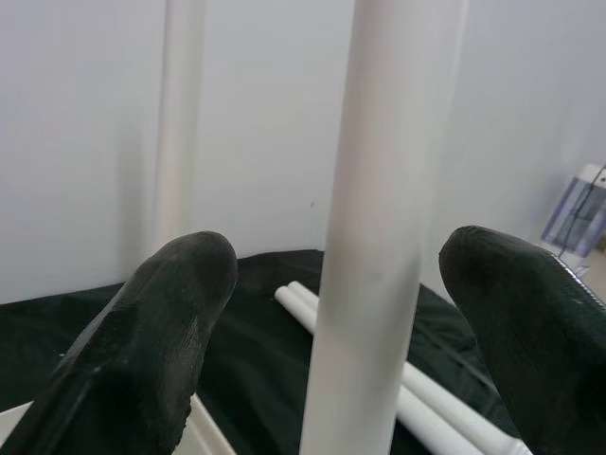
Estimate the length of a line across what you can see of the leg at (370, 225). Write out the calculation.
Real span: about 2.6 cm
Endpoints: (330, 220), (427, 233)
Span in the image = sqrt((427 - 330)^2 + (233 - 220)^2) = 98 px
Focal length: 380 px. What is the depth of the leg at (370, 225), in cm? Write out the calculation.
Distance from the camera = focal length * real span / span in the image = 380 * 2.6 / 98 = 10.1 cm
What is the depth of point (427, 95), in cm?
8.9
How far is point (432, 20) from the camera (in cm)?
8.5
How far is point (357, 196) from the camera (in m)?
0.10
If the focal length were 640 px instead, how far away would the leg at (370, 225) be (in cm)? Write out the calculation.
Distance from the camera = focal length * real span / span in the image = 640 * 2.6 / 98 = 17.0 cm
